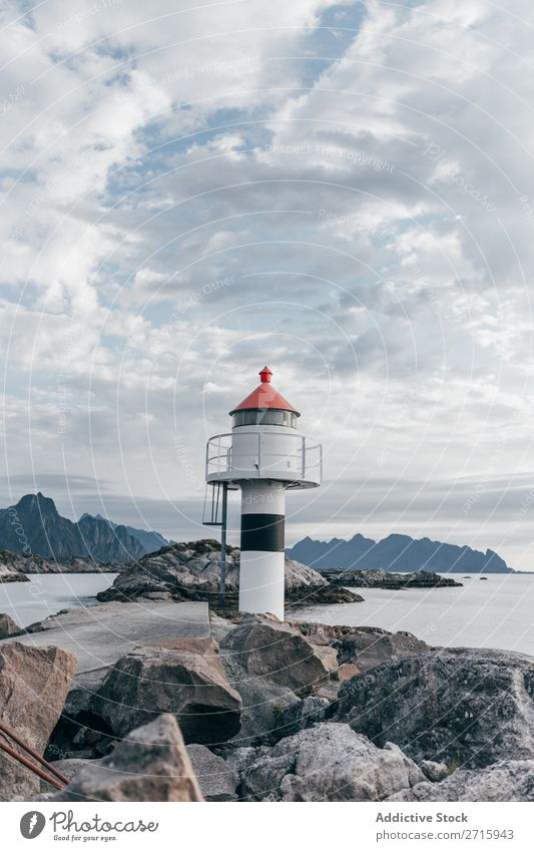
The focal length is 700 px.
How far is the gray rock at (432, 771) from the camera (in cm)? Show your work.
Opposite edges: (420, 769), (450, 769)
Physical span ≈ 27.9 cm
Span in pixels = 450 - 420 = 30 px
Distance = focal length · physical span / span in pixels = 700 · 27.9 / 30 = 651.0 cm
